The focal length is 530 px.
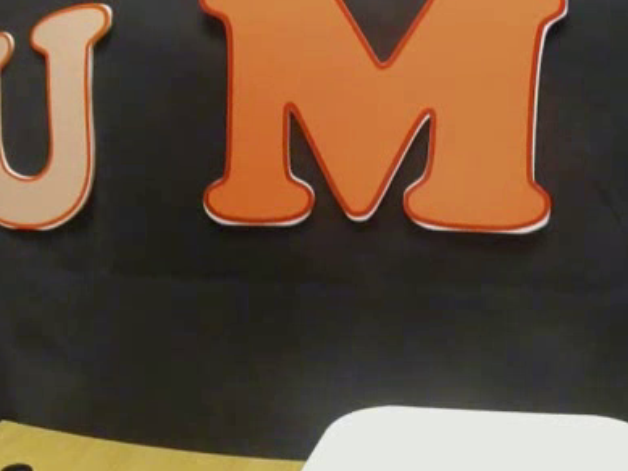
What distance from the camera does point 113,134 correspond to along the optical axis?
536 mm

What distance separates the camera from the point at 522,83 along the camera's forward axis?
0.440m

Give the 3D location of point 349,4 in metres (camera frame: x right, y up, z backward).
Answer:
(0.026, 0.251, -0.446)

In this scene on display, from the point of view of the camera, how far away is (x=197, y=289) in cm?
58.6

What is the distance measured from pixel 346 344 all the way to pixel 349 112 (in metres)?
0.294

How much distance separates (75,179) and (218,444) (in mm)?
458

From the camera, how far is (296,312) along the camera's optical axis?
573mm

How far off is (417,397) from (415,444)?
34.2 centimetres

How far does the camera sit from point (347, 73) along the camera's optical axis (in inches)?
18.30

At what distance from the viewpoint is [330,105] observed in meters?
0.478

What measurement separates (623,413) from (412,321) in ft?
1.138

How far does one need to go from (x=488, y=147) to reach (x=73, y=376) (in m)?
0.661

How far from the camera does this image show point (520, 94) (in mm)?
444

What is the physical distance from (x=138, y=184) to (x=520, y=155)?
0.403 metres

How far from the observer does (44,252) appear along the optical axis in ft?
2.016

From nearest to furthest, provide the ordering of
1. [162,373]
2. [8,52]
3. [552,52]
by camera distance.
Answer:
[552,52] → [8,52] → [162,373]

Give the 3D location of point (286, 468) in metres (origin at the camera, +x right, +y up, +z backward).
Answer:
(-0.049, -0.385, -0.686)

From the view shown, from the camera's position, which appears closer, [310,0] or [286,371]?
[310,0]

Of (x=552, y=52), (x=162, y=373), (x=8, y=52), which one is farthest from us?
(x=162, y=373)

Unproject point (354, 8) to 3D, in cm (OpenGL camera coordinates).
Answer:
(3.1, 24.6, -44.6)

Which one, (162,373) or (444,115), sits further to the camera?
(162,373)

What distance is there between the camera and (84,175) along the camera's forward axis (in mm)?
559

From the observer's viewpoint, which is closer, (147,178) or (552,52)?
(552,52)
